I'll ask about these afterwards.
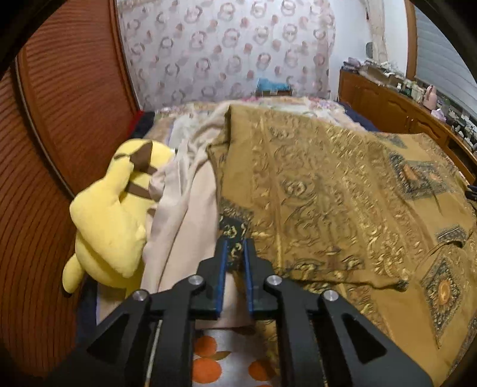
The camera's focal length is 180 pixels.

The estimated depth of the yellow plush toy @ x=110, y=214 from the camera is 11.0 inches.
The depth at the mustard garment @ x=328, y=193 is 6.3 inches.
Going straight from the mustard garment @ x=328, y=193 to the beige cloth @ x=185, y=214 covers 5.2 inches.
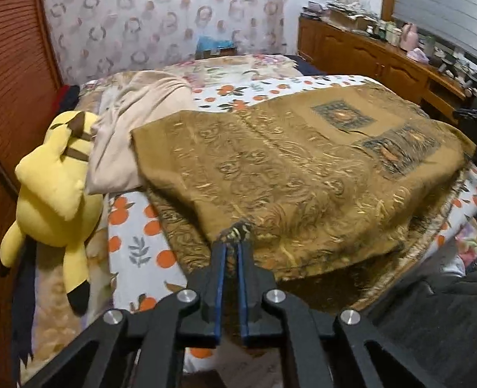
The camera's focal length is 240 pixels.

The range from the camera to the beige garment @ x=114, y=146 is 11.9 inches.
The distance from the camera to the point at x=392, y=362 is 1.8 inches.
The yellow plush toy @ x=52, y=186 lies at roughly 15.1 inches from the camera.
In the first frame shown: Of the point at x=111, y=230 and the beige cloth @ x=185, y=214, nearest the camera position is the beige cloth @ x=185, y=214.
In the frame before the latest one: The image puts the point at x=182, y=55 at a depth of 54.1 inches.
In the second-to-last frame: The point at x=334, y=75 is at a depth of 63.2 inches.
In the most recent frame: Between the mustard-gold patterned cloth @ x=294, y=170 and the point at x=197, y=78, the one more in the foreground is the mustard-gold patterned cloth @ x=294, y=170.
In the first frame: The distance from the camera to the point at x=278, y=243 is 5.3 inches.
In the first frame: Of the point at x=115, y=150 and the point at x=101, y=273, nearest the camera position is the point at x=101, y=273.
